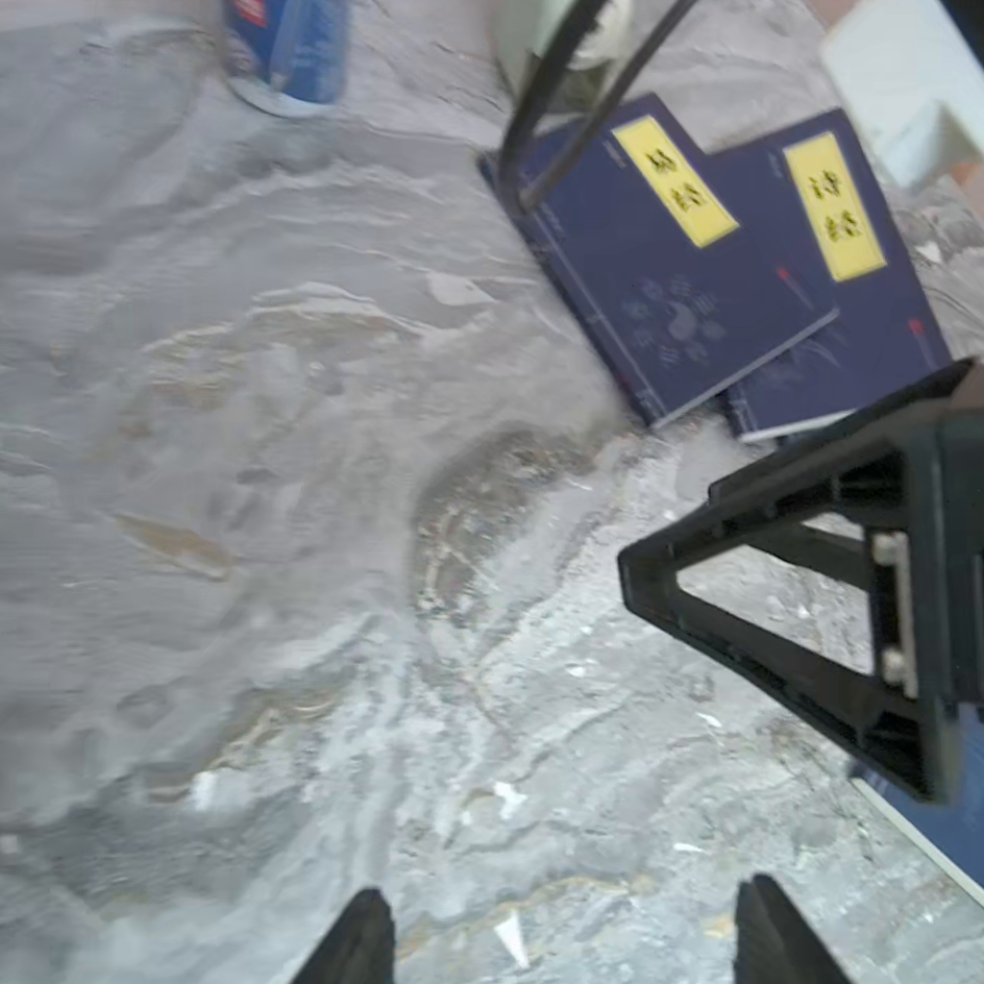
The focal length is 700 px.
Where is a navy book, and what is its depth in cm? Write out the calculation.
Pixel: (678, 291)
Edges: (596, 144), (748, 372)
Apparent span = sqrt((748 - 596)^2 + (372 - 144)^2) = 274 px
Physical span: about 16.2 cm
Distance = focal length * physical span / apparent span = 700 * 16.2 / 274 = 41.4 cm
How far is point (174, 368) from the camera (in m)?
0.317
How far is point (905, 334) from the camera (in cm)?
40.0
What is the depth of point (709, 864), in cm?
30.6
